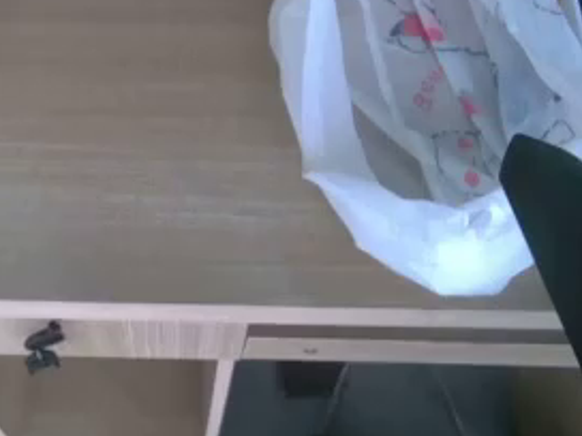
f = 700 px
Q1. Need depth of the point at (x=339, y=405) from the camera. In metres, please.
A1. 1.143 m

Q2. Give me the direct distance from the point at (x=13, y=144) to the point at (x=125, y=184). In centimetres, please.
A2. 9.2 cm

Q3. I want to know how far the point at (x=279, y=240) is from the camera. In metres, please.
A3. 0.490 m

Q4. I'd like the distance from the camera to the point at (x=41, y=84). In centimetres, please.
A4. 52.9 cm

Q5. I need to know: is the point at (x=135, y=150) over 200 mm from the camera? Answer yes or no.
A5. Yes

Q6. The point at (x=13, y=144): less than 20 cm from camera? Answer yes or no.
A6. No

